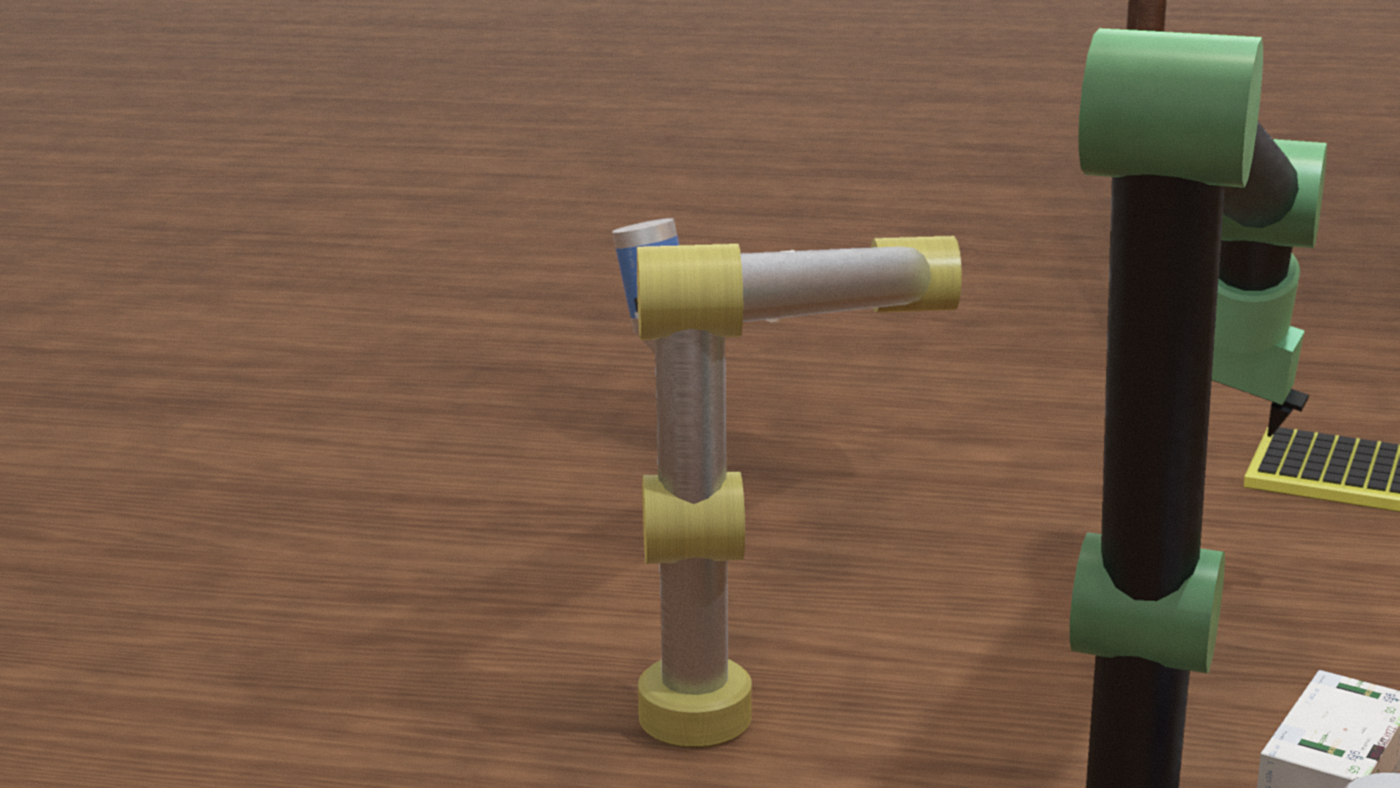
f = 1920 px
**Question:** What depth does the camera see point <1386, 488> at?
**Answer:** 5.6 feet

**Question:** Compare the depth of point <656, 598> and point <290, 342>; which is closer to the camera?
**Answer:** point <656, 598>

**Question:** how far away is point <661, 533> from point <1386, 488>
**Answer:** 2.5 feet

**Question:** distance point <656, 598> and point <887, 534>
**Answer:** 0.8 feet

